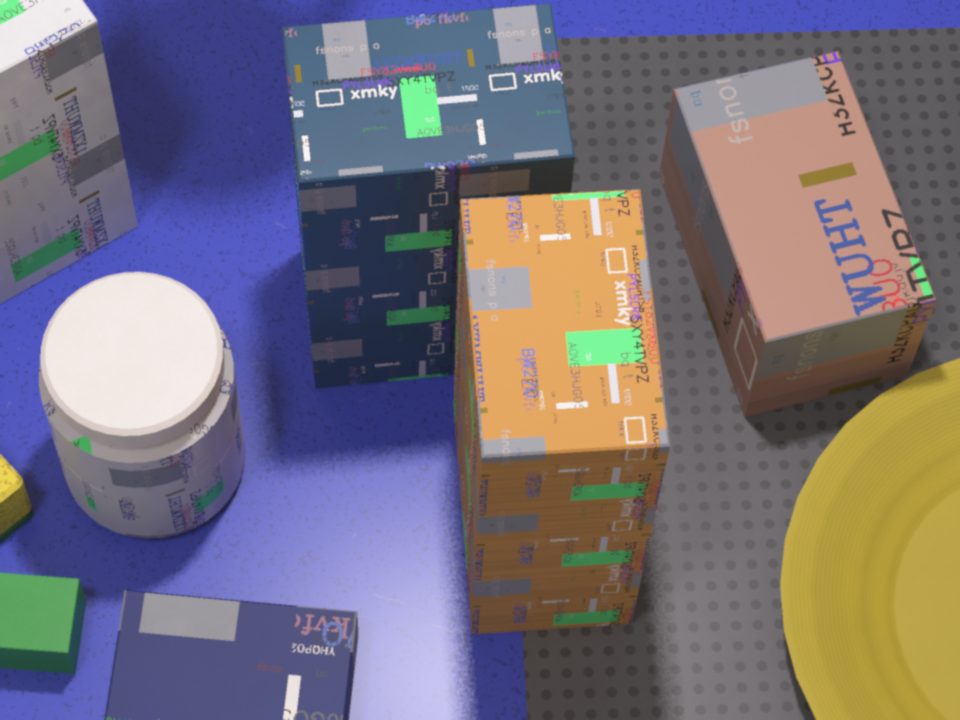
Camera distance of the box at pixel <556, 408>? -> Roughly 88.1 cm from the viewpoint.
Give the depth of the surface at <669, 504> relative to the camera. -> Looks like 105.6 cm.
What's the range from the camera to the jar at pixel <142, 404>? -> Depth: 95.9 cm.
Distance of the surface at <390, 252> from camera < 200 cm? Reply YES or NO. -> YES
